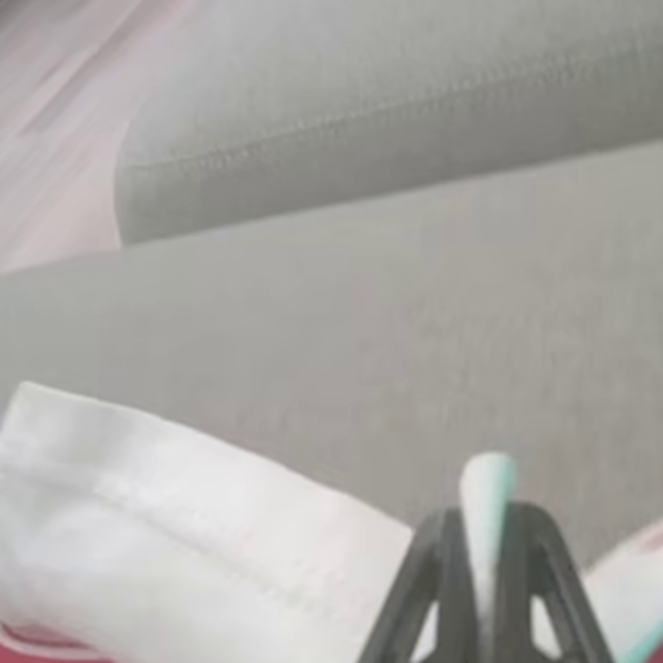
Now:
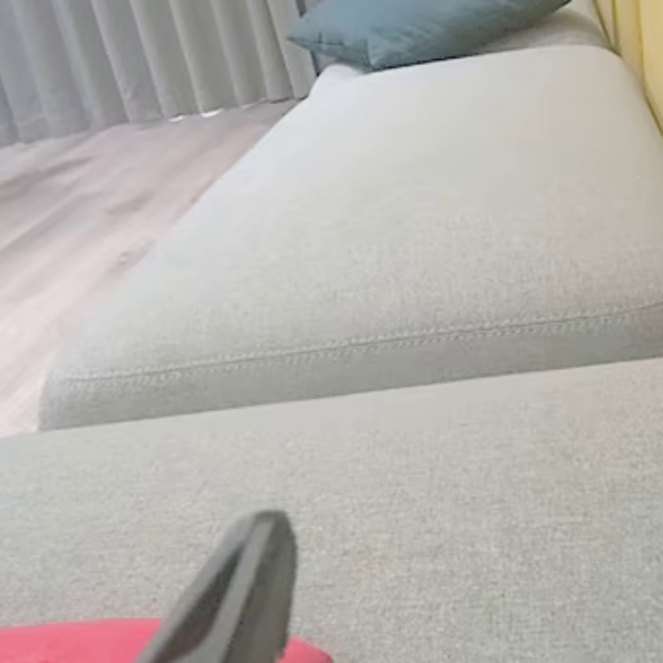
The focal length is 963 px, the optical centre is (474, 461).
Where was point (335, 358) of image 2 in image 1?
[432, 116]
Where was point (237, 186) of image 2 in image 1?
out of view
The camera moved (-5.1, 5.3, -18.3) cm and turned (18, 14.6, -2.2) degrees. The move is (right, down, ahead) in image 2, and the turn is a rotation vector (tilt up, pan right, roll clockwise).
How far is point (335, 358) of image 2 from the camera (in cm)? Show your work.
In image 1: (432, 116)
Lens distortion: small
With the camera's turn undone = (432, 116) rotated by (-18, -14.6, 2.2) degrees = (194, 420)
Disparity in x = 194 − 335 = -141 px
Pixels from centre = 194 − 474 = -280 px
Depth = (focal length × move right − pixels from centre × move ahead) / disparity = (963 × (-5.1) − (-280) × (-18.3)) / (-141) = (-4911.3 − 5124) / (-141) = -10035.3 / (-141) = 71.2 cm
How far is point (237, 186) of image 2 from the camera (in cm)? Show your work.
In image 1: out of view, so can't triangulate
Depth by eye ≈ 106.4 cm
